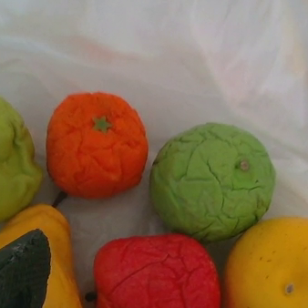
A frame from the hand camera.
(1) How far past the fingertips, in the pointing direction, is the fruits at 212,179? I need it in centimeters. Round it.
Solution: 8 cm.
